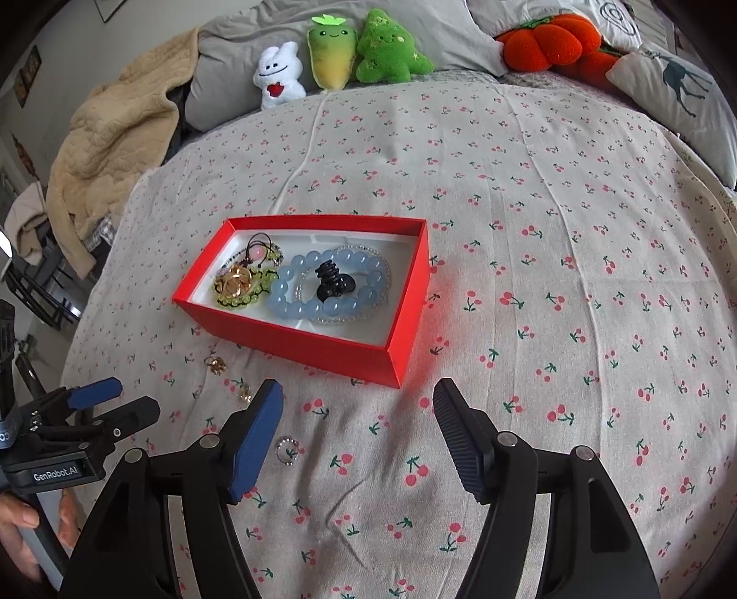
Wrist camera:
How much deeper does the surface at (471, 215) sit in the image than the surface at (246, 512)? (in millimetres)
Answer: approx. 88 millimetres
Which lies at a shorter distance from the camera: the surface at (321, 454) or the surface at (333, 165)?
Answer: the surface at (321, 454)
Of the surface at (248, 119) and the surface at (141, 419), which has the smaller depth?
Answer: the surface at (141, 419)
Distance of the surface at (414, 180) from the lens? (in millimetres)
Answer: approx. 259 millimetres
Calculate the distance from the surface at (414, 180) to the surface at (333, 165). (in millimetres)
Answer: approx. 114 millimetres
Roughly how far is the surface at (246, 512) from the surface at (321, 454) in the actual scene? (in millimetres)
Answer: approx. 70 millimetres
